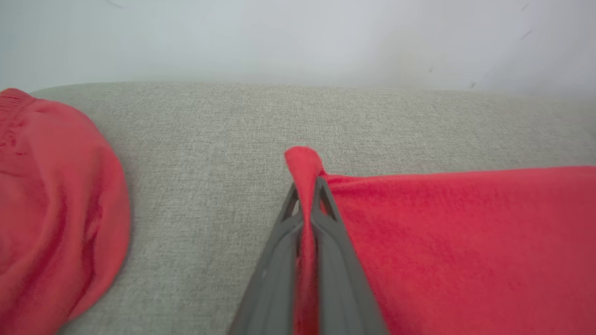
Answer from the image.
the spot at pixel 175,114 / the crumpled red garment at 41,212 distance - 101 mm
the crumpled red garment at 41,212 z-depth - 101 mm
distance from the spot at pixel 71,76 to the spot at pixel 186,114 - 333 mm
